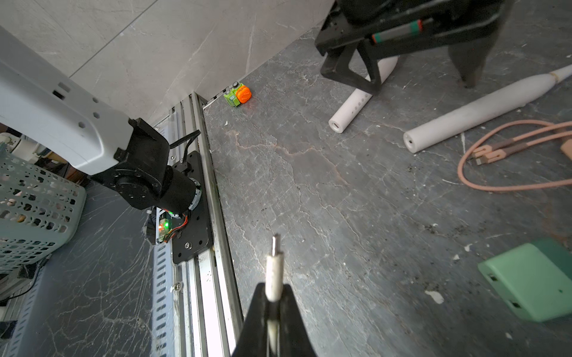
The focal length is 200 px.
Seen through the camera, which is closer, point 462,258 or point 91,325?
point 462,258

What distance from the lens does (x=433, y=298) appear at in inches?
6.92

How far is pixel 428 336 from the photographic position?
167mm

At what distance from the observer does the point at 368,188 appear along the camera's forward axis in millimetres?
240

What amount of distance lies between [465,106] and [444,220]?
0.12m

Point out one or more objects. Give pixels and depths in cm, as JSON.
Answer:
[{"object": "white charging plug", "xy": [274, 265], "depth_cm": 7.7}]

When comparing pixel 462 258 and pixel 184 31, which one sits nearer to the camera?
pixel 462 258

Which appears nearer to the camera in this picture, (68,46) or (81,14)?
(81,14)

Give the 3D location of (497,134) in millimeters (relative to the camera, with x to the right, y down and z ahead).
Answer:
(234, -43, 210)

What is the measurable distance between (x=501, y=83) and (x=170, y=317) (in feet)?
1.62

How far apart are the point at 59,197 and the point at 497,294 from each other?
74.2 centimetres

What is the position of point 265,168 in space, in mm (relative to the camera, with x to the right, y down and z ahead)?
(-17, -15, 321)

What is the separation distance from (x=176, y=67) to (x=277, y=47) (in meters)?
0.26

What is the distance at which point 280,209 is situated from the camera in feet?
0.91

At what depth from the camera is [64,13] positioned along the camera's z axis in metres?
0.38

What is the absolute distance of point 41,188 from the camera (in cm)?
43.6

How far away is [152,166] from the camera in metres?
0.26

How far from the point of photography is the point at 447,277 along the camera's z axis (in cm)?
17.8
